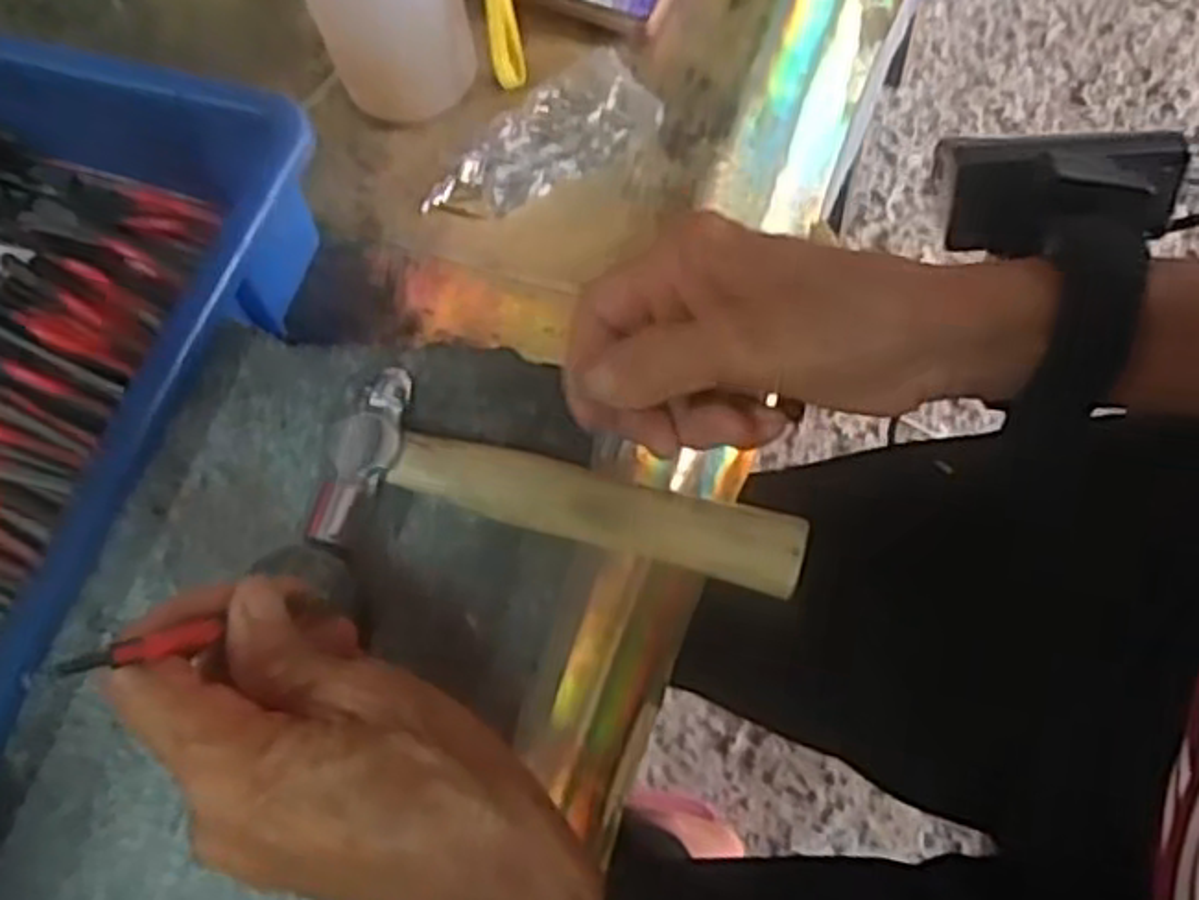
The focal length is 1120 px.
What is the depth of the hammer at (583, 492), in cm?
35.3
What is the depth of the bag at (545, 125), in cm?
48.3
